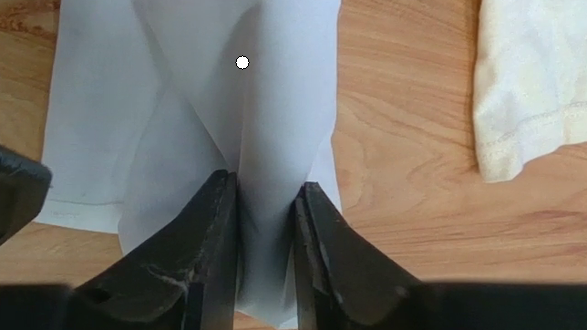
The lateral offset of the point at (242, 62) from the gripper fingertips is 0.6 centimetres to the left.
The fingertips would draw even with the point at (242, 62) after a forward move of 1.5 centimetres.
